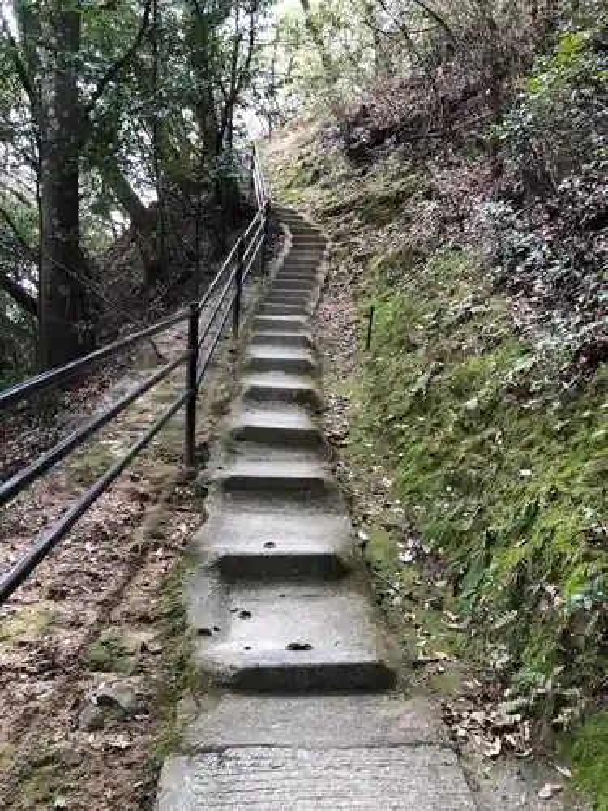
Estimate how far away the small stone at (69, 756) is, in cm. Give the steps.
Edges: (59, 756), (82, 756)
Actual size ≈ 8.3 cm
Size in pixels = 82 - 59 = 23 px
Focal length ≈ 710 px
Depth = focal length × actual size / size in pixels = 710 × 8.3 / 23 = 256.2 cm
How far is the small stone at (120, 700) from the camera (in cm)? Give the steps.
Edges: (95, 693), (140, 707)
Actual size ≈ 18.6 cm
Size in pixels = √((140 - 95)² + (707 - 693)²) = 47 px
Depth = focal length × actual size / size in pixels = 710 × 18.6 / 47 = 281.0 cm
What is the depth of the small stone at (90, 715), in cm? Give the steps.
Edges: (91, 703), (91, 731)
Actual size ≈ 10.5 cm
Size in pixels = 731 - 703 = 28 px
Depth = focal length × actual size / size in pixels = 710 × 10.5 / 28 = 266.2 cm
